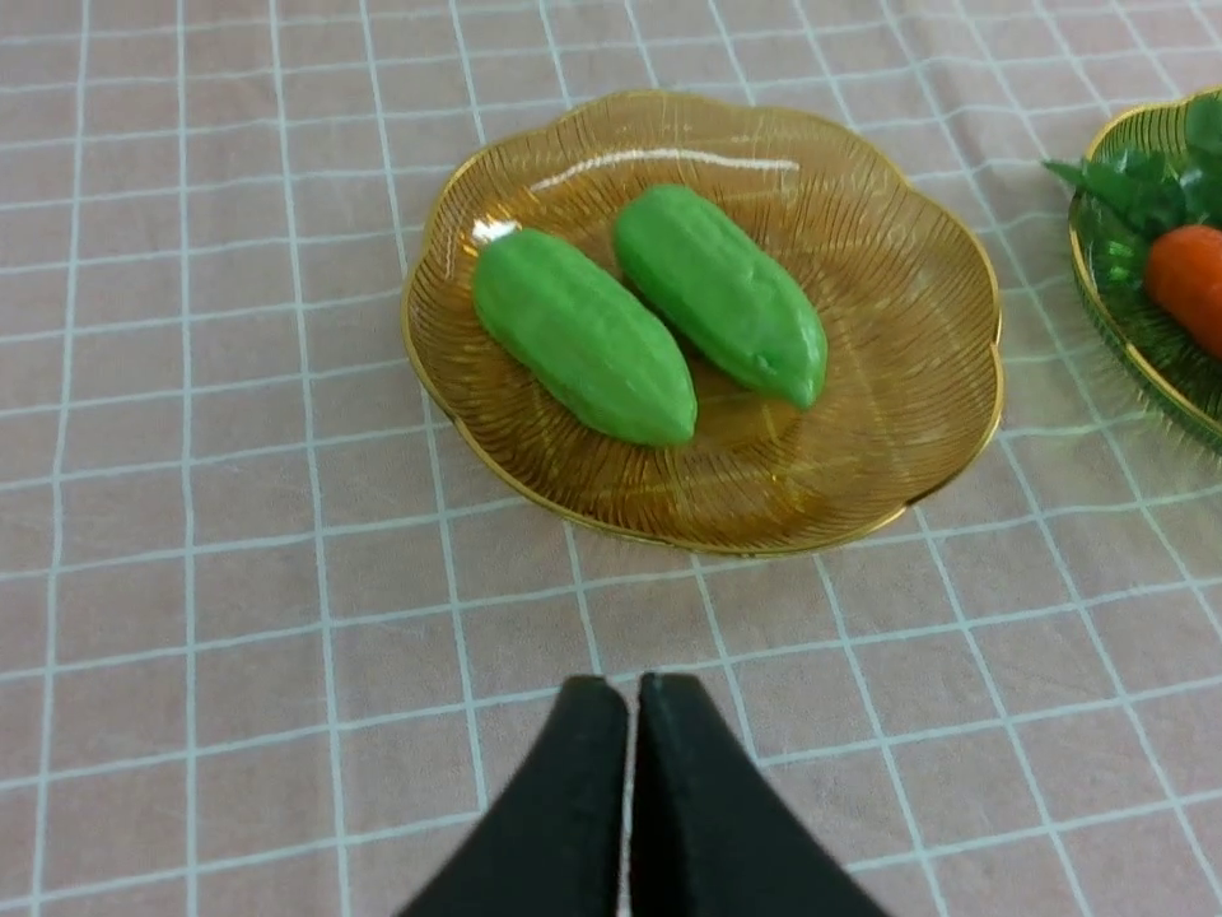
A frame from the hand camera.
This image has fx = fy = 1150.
Q1. Width of the amber plate at column 787, row 482 please. (in meters) Roughly is fine.
A1. 0.24

Q2. the depth at the amber plate at column 787, row 482? (in meters) Roughly is fine.
A2. 0.47

